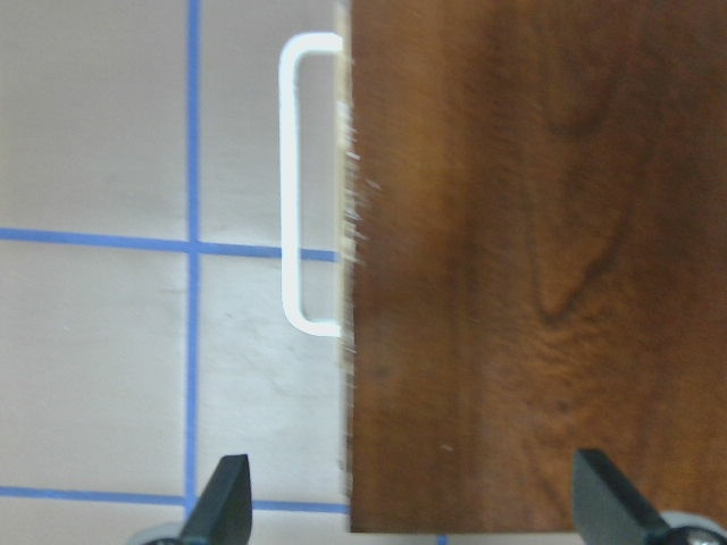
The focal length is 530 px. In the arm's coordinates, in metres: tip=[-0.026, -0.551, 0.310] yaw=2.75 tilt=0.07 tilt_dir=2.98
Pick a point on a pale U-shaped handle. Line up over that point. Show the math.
Pale U-shaped handle: pixel (294, 183)
Spot straight below the gripper: (360, 304)
Error right in the picture ≈ -0.054 m
Error up in the picture ≈ 0.108 m
Picture right, in the arm's axes = (cos(yaw), sin(yaw)) = (cos(2.75), sin(2.75)) = (-0.924, 0.382)
Picture up, in the arm's axes = (-sin(yaw), cos(yaw)) = (-0.382, -0.924)
Move = error right × picture right + error up × picture up = -0.054 × (-0.924, 0.382) + 0.108 × (-0.382, -0.924) = (0.009, -0.120) m
Target = tip + move = (-0.026, -0.551) + (0.009, -0.120) = (-0.017, -0.671) m
Distance to move = √(0.009² + (-0.120)²) = 0.120 m
Lined up before the move (within 0.02 m)? 0.120 ≥ 0.02, so no
